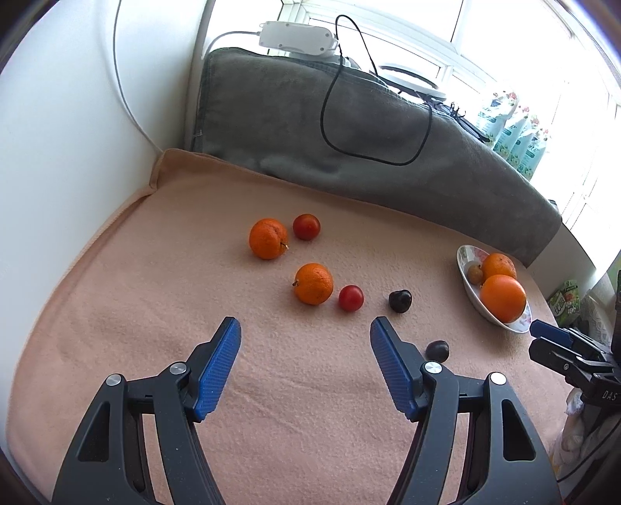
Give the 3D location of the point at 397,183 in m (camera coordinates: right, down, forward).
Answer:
(0.134, -0.110, 0.320)

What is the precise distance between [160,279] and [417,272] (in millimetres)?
293

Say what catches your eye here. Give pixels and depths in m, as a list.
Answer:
- peach blanket [116, 303]: 0.149 m
- dark plum [400, 301]: 0.222 m
- floral dish [464, 258]: 0.314 m
- red cherry tomato [306, 226]: 0.265 m

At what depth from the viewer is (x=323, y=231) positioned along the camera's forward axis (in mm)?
299

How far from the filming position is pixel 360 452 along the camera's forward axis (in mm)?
121

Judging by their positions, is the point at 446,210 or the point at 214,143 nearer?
the point at 214,143

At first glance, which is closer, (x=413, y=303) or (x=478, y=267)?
(x=413, y=303)

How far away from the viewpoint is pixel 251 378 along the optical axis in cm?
14.7

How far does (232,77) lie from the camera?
0.251m

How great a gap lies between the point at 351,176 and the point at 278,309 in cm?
22.3

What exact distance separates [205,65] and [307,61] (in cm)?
14.6

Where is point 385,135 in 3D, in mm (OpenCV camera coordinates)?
(112, -171, 288)

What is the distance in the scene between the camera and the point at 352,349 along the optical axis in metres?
0.188

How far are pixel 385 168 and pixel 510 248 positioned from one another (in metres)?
0.394

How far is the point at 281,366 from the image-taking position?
160mm

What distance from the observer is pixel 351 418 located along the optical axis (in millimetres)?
142

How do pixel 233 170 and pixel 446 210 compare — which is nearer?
pixel 233 170

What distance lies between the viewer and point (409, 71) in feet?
1.736
